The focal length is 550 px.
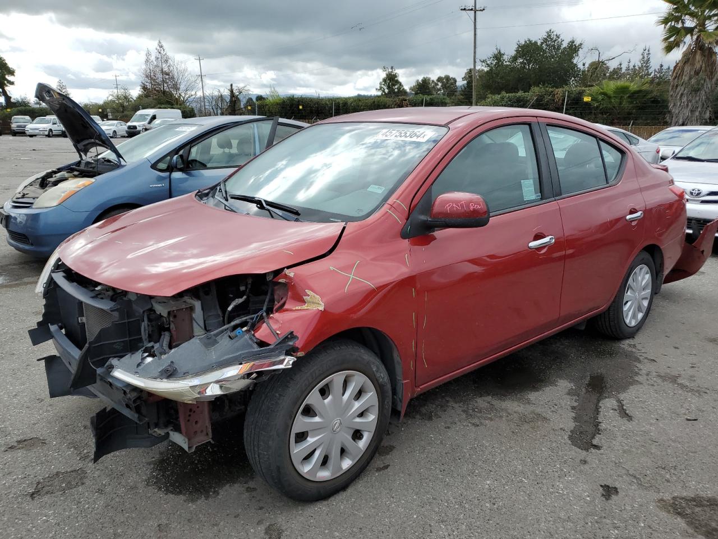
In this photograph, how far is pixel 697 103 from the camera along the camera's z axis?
20.1 meters

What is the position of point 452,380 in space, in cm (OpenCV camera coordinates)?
(61, 72, 358)

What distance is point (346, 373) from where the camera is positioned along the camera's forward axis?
2.36m

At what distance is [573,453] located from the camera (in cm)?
281

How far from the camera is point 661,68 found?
57.2 m

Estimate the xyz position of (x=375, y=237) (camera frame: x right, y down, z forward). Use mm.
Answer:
(75, -144, 2492)

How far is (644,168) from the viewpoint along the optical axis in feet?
13.5

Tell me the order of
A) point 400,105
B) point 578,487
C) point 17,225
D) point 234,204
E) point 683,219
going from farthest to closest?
point 400,105
point 17,225
point 683,219
point 234,204
point 578,487

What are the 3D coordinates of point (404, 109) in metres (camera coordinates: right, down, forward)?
(0.30, -1.06, 3.63)

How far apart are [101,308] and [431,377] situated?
1.59m

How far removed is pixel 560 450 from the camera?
2836mm

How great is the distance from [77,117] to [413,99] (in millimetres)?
31509

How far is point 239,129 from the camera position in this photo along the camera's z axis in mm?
6262

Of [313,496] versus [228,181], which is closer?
[313,496]

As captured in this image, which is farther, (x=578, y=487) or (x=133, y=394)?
(x=578, y=487)

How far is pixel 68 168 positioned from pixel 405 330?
209 inches

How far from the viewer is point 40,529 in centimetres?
225

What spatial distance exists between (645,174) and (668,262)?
779mm

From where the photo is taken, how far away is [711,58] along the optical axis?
757 inches

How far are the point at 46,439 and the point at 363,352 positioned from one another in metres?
1.80

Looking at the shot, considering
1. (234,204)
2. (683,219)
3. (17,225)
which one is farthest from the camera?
(17,225)

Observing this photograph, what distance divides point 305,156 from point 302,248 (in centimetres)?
111

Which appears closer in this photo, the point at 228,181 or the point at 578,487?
the point at 578,487
